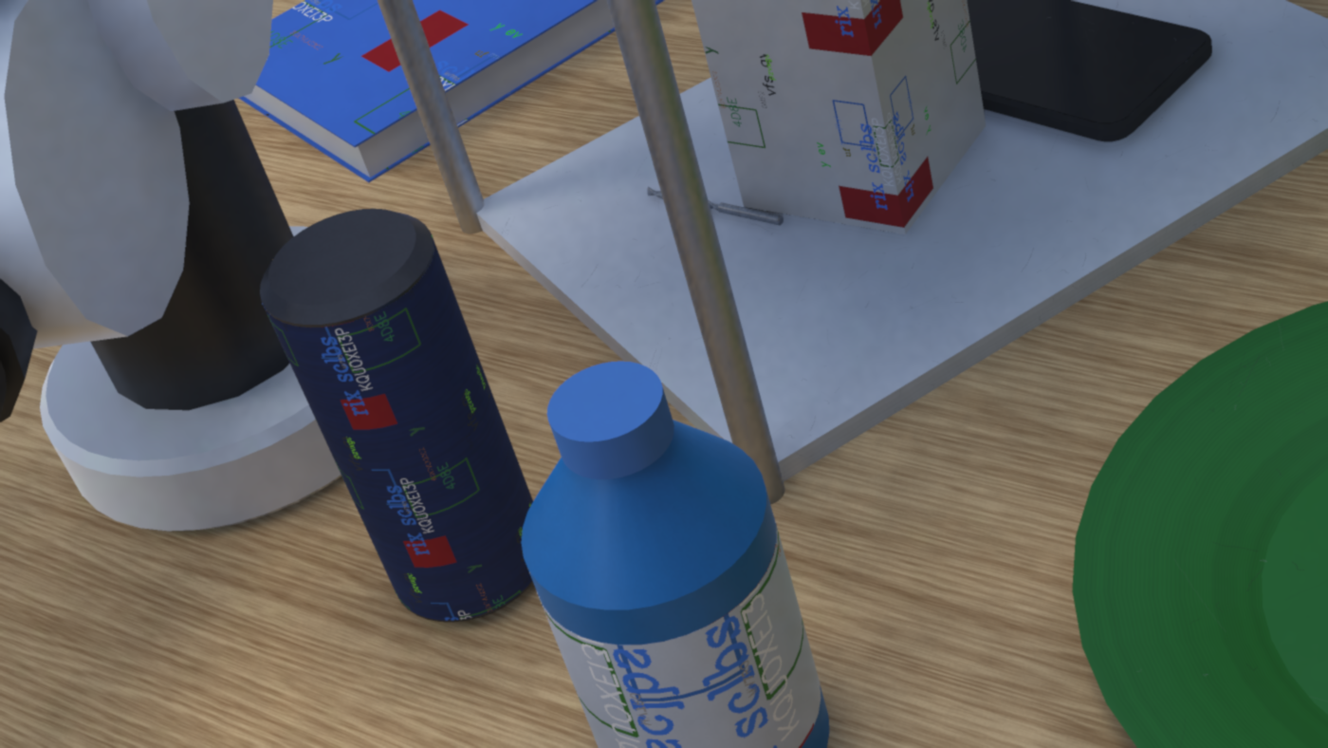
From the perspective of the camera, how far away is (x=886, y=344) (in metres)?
0.69

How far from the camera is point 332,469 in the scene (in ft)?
2.32

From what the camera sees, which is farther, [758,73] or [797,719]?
[758,73]

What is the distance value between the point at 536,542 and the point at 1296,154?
0.35 metres

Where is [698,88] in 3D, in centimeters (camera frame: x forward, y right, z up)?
(84.1, 1.5, 12.1)

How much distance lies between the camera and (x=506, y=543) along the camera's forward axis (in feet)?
2.06

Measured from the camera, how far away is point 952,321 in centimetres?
68.8

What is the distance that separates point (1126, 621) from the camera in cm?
56.2

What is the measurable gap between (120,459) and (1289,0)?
0.49 m

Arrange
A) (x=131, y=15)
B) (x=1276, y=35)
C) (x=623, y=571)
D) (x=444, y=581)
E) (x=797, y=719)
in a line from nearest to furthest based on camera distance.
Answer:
(x=623, y=571) → (x=797, y=719) → (x=131, y=15) → (x=444, y=581) → (x=1276, y=35)

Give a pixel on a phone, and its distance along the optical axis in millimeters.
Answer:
(1079, 64), 774 millimeters

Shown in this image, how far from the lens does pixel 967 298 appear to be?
2.281 feet

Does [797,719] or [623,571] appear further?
[797,719]

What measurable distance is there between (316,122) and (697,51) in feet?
0.56

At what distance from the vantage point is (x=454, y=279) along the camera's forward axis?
79.2 centimetres

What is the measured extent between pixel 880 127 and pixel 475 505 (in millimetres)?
205

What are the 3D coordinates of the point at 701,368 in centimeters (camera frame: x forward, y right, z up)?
(70.0, 1.3, 0.2)

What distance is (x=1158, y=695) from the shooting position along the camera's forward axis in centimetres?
54.1
